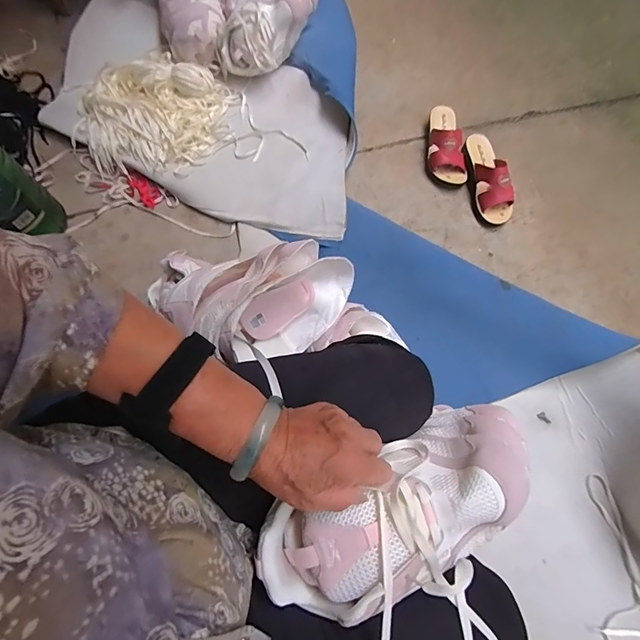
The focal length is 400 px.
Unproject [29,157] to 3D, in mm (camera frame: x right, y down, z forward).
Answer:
(-686, -384, 937)

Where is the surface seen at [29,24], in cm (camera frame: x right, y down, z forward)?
(-77.1, -78.6, 105.3)

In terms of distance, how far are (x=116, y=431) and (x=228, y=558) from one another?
0.457ft

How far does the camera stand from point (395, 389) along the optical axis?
15.15 inches

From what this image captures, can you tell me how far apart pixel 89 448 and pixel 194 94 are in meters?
0.92

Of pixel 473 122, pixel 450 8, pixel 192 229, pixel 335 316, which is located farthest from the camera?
pixel 450 8

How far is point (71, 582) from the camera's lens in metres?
0.18

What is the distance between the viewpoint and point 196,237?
894 millimetres

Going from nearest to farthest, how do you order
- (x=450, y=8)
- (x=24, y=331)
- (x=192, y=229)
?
(x=24, y=331)
(x=192, y=229)
(x=450, y=8)

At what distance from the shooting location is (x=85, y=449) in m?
0.30

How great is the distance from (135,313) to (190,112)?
85.3 cm

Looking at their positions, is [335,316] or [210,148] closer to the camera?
[335,316]

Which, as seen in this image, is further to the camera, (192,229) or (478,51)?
(478,51)

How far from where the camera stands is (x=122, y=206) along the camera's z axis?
35.54 inches

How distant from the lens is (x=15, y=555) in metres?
0.17

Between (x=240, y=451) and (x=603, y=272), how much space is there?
0.96m

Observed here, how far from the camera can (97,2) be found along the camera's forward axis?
3.216ft

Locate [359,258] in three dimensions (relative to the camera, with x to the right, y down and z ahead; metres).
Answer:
(0.084, -0.131, 0.841)

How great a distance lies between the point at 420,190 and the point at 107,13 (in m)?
0.90

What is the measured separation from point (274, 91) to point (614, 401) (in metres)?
1.01

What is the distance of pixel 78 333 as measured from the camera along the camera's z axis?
241mm

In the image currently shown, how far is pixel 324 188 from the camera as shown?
34.74 inches

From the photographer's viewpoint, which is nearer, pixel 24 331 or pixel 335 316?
pixel 24 331
